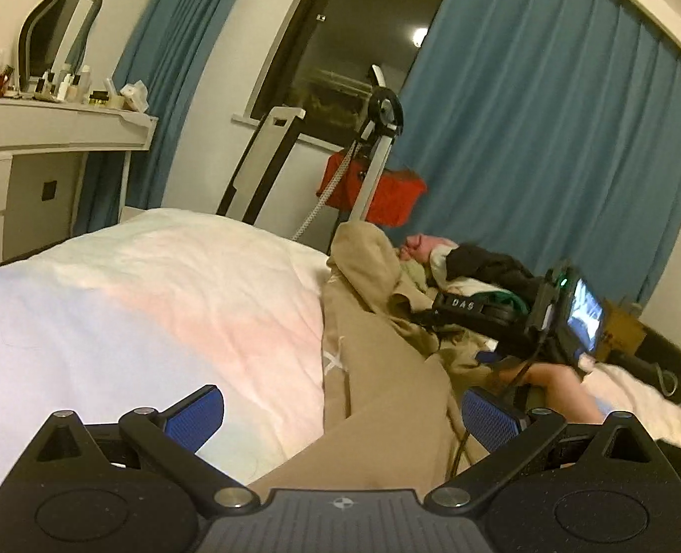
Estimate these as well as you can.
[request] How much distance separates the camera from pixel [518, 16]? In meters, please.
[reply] 1.304 meters from the camera.
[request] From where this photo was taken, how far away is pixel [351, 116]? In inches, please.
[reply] It's 66.9 inches away.
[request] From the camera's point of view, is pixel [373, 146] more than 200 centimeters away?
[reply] No
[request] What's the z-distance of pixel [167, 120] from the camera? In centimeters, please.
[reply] Somewhere near 154.2 centimeters.
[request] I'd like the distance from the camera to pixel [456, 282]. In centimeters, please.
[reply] It's about 125.6 centimeters away.
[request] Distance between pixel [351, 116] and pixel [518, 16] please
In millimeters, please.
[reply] Roughly 992 millimeters.
